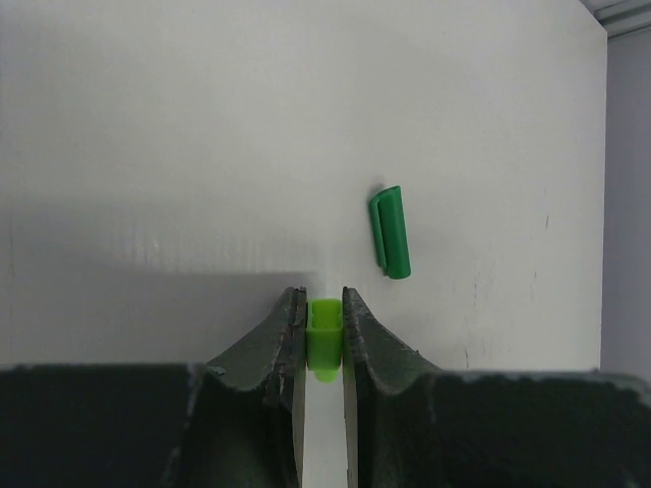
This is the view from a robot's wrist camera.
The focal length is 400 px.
camera to the small light-green pen cap at (324, 341) distance pls
(Unit: metres) 0.118
How far from the darker green cap at (389, 232) is the small light-green pen cap at (324, 341)? (Unit: metres) 0.073
Note to self: check how much farther the spot at (477, 238) is from the camera than the darker green cap at (389, 232). (Unit: metres) 0.069
What's the difference between how far the spot at (372, 175) is and how far the spot at (252, 25) is from the camera? (Unit: metres) 0.042
If I'm looking through this camera, how far away is the spot at (380, 74)? (Unit: metres) 0.182
